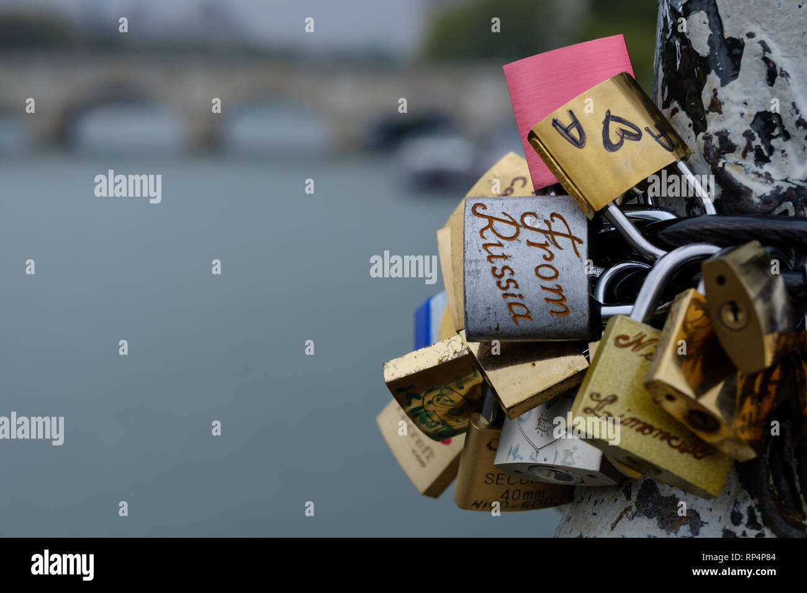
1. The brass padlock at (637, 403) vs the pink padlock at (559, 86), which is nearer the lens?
The brass padlock
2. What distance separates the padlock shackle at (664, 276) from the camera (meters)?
0.315 meters
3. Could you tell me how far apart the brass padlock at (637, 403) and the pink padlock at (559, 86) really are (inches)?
4.3 inches
